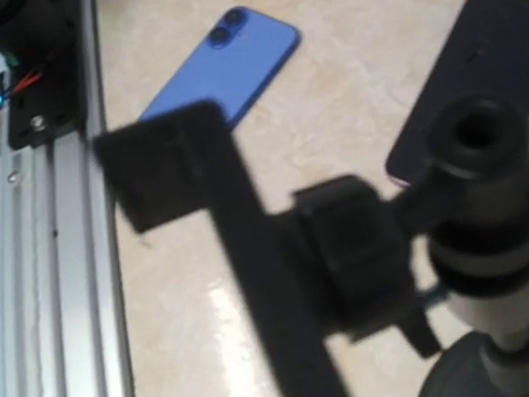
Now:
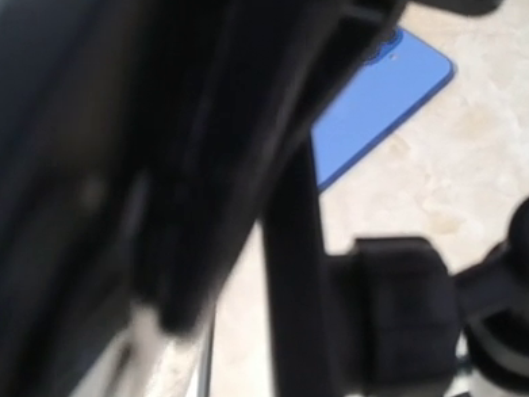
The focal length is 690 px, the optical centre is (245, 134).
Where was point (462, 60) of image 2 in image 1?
[305, 25]
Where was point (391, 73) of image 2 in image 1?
[243, 51]
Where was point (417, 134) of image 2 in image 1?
[276, 100]
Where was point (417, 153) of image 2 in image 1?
[279, 117]
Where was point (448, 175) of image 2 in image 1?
[311, 130]
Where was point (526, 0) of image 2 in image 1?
out of view
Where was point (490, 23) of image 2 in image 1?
out of view
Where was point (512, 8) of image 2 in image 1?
out of view
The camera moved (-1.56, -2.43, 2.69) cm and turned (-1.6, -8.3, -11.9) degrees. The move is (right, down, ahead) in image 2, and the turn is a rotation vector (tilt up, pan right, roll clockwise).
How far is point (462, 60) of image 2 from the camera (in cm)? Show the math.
In image 1: (305, 25)
Lens distortion: too large to triangulate
Depth by eye ~ 45.1 cm
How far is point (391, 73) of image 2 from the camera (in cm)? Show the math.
In image 1: (243, 51)
Lens distortion: small
Corrected for the turn = (243, 51) rotated by (1.6, 8.3, 11.9) degrees = (363, 42)
Parallax in y = 42 - 73 = -31 px
Pixels from centre = 42 - 134 = -92 px
Depth = (focal length * move down - pixels from centre * move ahead) / parallax = (690 * (-2.43) - (-92) * 2.69) / (-31) = (-1676.7 - (-247.48)) / (-31) = -1429.22 / (-31) = 46.1 cm
